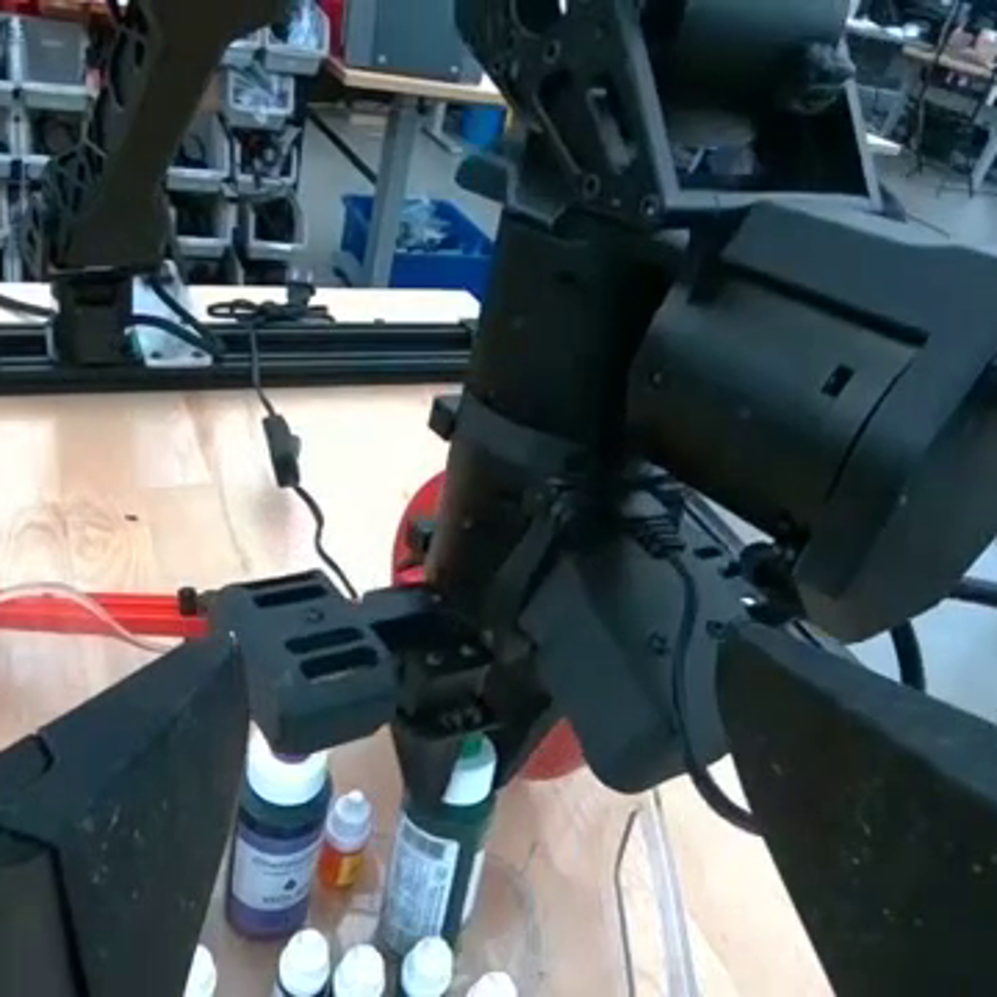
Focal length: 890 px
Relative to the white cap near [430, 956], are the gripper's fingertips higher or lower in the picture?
higher
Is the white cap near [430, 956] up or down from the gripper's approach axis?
down
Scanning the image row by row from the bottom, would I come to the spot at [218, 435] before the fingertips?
no
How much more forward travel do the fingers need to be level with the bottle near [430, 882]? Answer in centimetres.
15 cm
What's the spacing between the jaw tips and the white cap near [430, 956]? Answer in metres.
0.25 m
